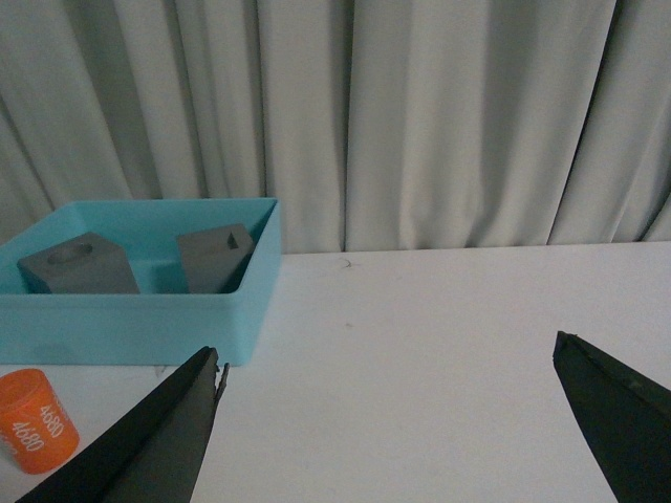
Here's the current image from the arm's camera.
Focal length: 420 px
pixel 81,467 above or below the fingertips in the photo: below
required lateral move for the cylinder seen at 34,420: left
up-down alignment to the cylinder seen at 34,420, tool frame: 0.207 m down
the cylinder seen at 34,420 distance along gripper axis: 0.142 m
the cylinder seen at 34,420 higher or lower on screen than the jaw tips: lower
